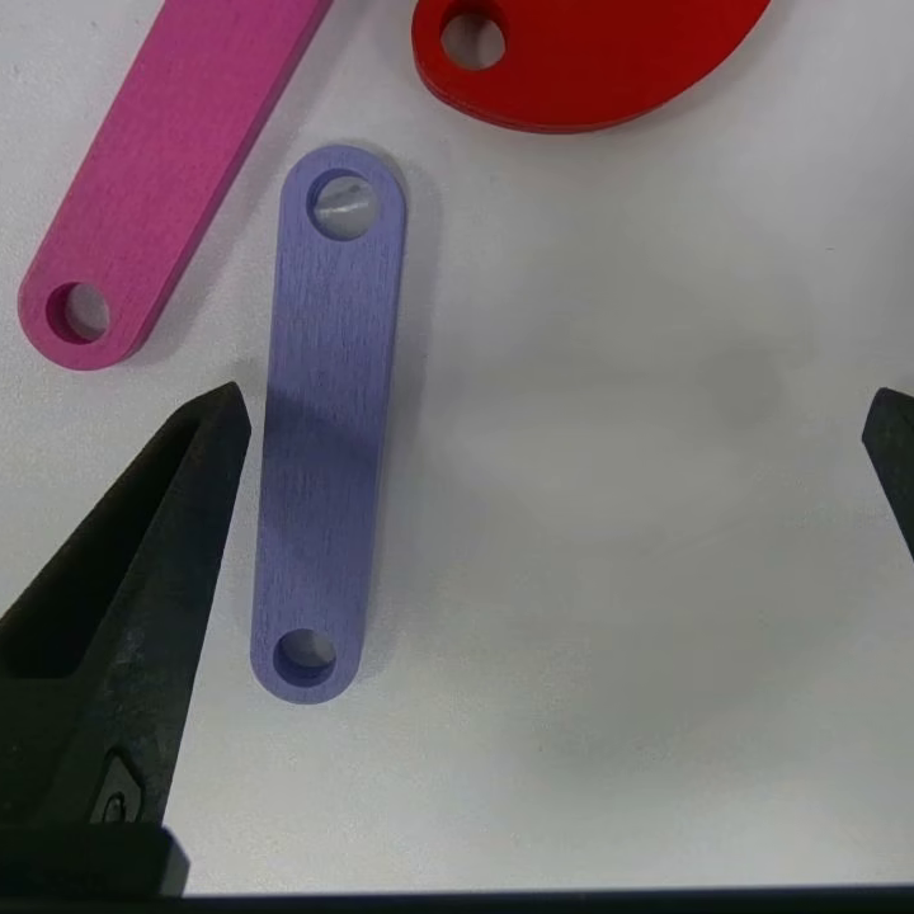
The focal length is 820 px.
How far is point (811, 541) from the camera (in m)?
0.141
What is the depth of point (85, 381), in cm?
12.8
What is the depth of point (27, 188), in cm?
12.2
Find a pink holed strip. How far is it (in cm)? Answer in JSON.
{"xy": [136, 216], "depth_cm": 11.9}
